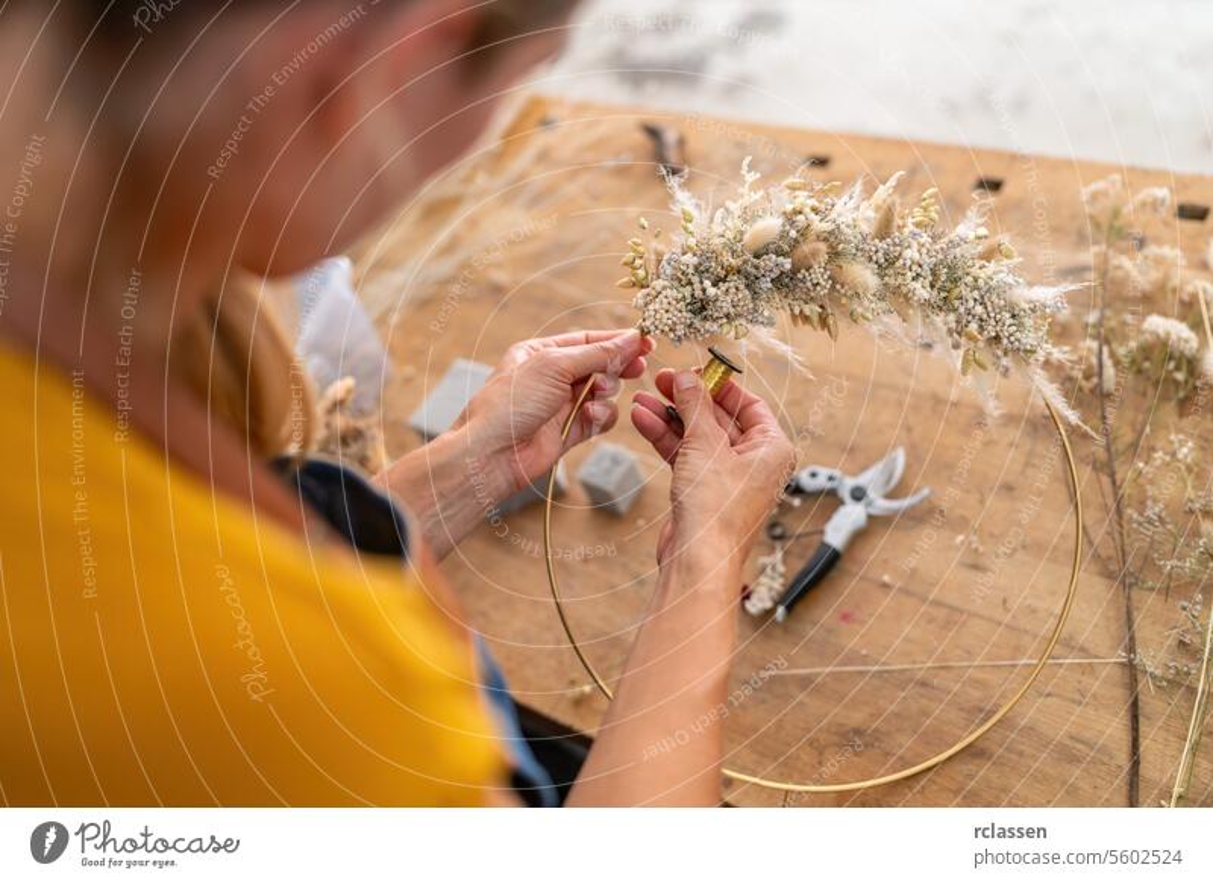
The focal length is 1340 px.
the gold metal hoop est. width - 28.7 cm.
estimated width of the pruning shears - 5.5 cm.
